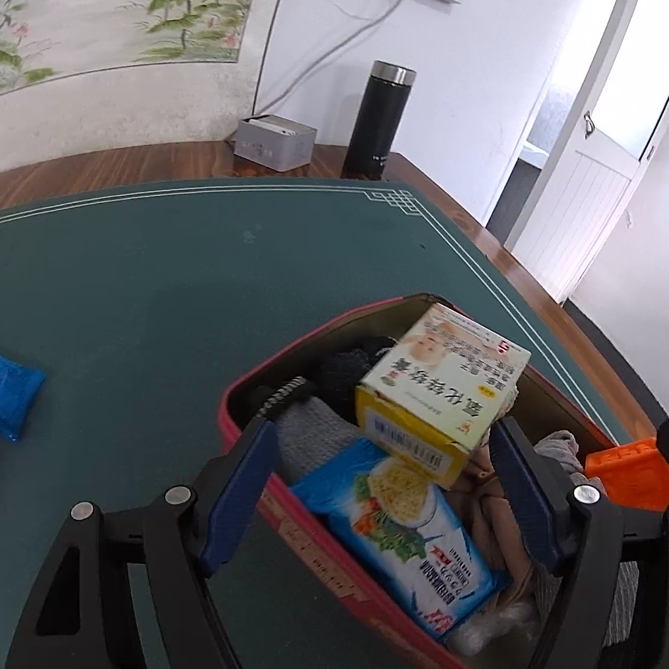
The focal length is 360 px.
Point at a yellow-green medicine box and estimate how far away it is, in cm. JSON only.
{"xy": [439, 383], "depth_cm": 12.5}
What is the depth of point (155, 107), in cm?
42.9
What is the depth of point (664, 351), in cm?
121.1
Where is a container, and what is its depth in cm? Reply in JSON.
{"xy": [319, 547], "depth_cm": 13.0}
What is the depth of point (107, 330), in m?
0.22
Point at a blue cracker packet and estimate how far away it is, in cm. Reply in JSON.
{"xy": [407, 530], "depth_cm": 12.5}
